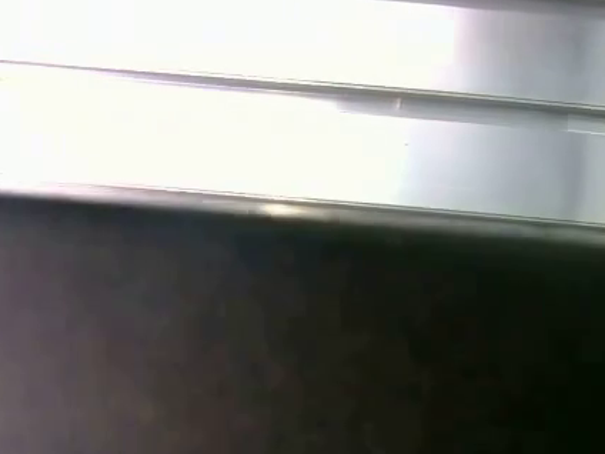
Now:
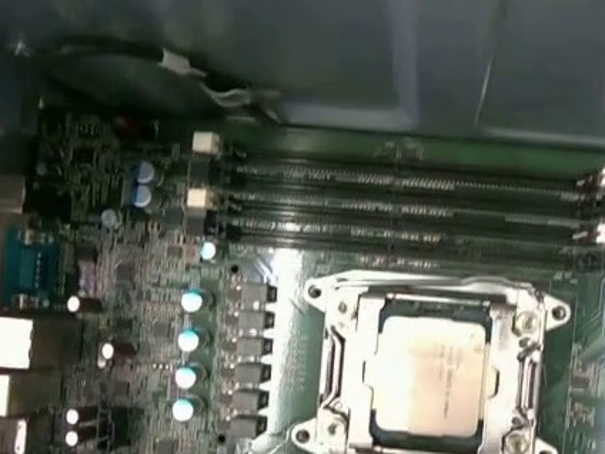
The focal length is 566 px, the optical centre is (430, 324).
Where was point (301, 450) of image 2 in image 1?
out of view
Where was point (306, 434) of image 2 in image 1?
out of view
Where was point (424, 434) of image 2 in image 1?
out of view
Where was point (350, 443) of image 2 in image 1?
out of view
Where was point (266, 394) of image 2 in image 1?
out of view
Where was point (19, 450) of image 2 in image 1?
out of view
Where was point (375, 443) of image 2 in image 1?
out of view
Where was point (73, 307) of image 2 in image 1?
out of view
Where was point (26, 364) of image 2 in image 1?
out of view
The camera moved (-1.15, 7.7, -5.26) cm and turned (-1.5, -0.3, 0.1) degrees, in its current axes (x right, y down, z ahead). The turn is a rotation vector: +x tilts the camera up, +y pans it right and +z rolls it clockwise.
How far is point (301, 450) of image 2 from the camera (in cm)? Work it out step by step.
Same point in image 1: out of view, so can't triangulate
Depth by eye ≈ 22.4 cm
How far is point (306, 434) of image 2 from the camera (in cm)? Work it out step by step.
Same point in image 1: out of view, so can't triangulate
Depth by eye ≈ 22.4 cm
